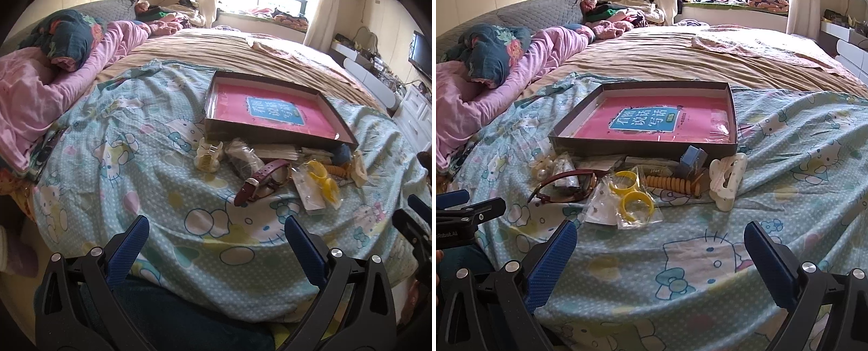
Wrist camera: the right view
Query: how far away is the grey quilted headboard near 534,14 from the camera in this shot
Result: about 115 cm
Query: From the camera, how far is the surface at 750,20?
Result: about 188 cm
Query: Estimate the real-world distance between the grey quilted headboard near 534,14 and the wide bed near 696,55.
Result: about 158 cm
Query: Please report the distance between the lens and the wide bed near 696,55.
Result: about 68 cm
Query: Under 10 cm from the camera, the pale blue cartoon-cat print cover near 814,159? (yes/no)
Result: no
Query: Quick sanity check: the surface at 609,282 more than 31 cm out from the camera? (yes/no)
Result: no
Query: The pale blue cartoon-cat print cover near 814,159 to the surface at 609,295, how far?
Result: about 32 cm
